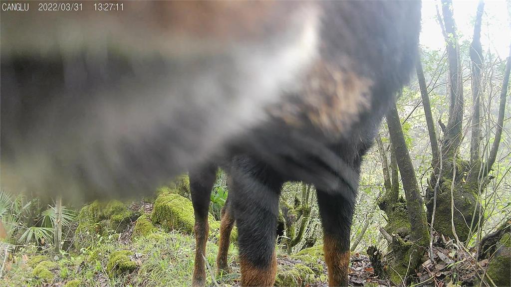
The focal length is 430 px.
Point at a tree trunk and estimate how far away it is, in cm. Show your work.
Pixel: (412, 203)
Endpoints: (394, 106), (412, 271)
Size in the image = √((412 − 394)² + (271 − 106)²) = 166 px
True size ≈ 95.0 cm
Distance = focal length × true size ÷ size in the image = 430 × 95.0 ÷ 166 = 246.1 cm
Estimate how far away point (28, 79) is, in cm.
80.7
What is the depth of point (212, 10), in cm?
76.2
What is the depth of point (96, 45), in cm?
78.3
